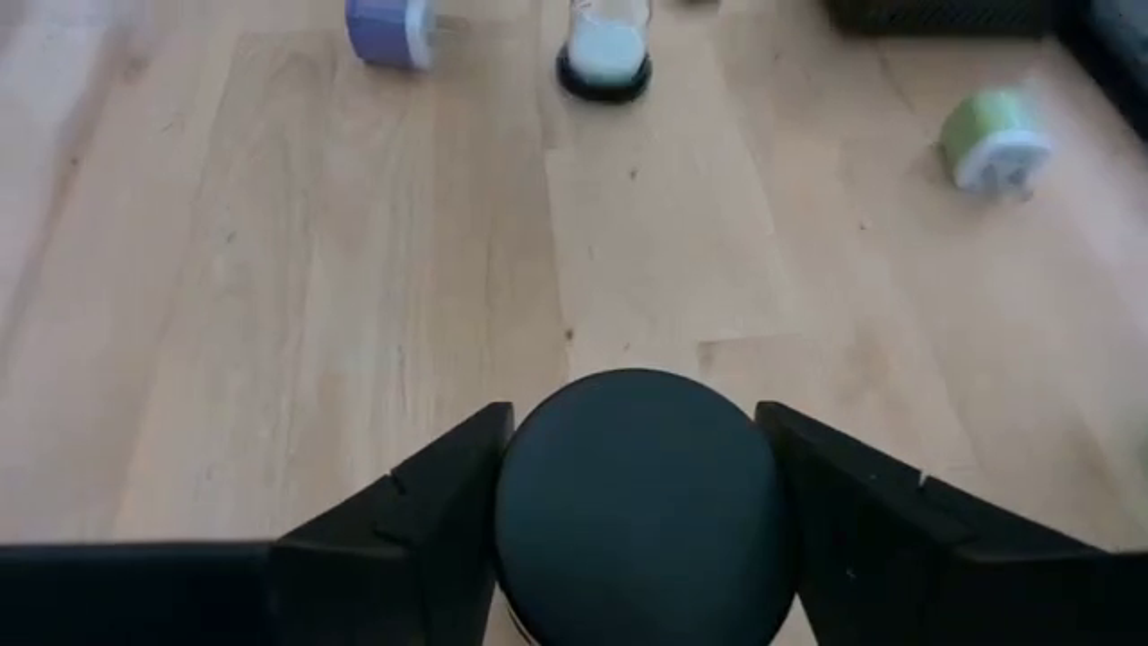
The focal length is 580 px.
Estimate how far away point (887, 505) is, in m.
0.067
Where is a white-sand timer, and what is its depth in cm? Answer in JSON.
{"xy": [607, 52], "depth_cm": 26.2}
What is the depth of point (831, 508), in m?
0.079
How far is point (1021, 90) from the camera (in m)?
0.303
